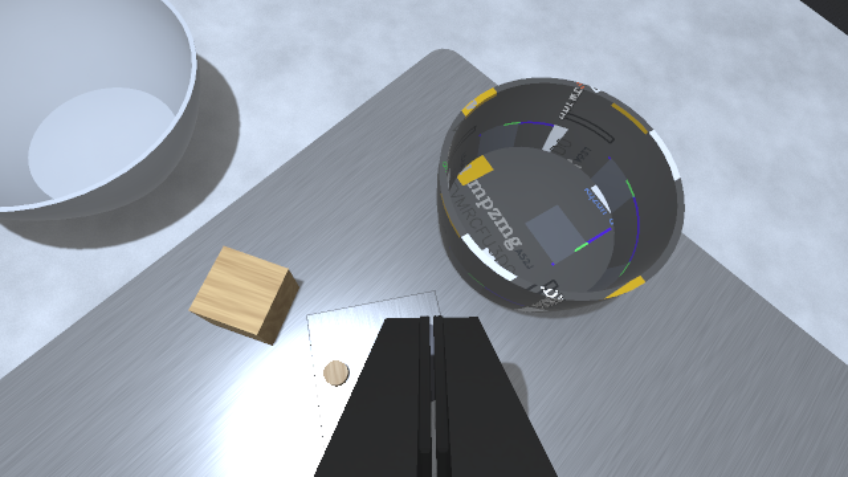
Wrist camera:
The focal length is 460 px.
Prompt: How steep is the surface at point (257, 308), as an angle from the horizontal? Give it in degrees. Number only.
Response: 0

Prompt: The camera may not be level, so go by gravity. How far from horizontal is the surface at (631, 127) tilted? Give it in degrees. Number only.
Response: 87

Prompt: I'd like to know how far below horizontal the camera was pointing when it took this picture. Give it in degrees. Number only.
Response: 68

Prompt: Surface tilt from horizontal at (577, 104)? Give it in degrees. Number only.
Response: 86

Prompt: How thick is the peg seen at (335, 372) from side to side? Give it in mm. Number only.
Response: 13

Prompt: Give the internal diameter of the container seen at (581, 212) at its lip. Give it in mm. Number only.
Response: 129

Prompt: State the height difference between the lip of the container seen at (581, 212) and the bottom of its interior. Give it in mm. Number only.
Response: 59

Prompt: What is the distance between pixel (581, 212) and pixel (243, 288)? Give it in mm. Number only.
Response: 219

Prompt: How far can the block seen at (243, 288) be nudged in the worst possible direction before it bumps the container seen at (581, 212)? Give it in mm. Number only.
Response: 88

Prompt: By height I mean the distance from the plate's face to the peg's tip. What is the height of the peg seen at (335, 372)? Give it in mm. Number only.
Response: 12

